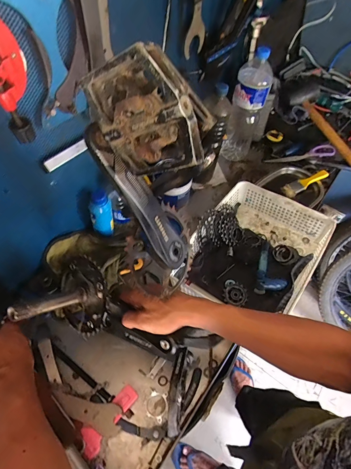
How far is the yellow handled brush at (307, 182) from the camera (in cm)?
83.0
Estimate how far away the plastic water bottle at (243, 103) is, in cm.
81.1
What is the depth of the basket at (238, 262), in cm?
65.7
